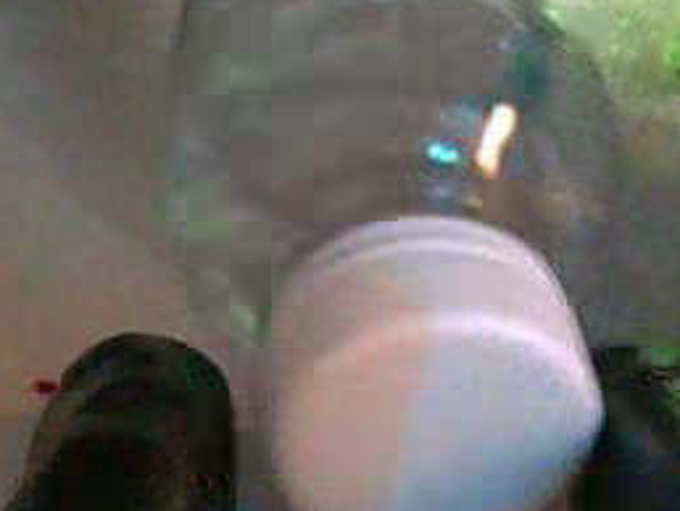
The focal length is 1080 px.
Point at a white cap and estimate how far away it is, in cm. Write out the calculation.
Pixel: (428, 359)
Opposite edges: (273, 391), (594, 378)
Span in pixels = √((594 − 273)² + (391 − 378)²) = 321 px
Actual span ≈ 2.6 cm
Distance = focal length × actual span / span in pixels = 1080 × 2.6 / 321 = 8.7 cm
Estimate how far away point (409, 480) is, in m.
0.09
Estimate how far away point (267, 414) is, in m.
0.09
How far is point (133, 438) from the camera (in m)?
0.08
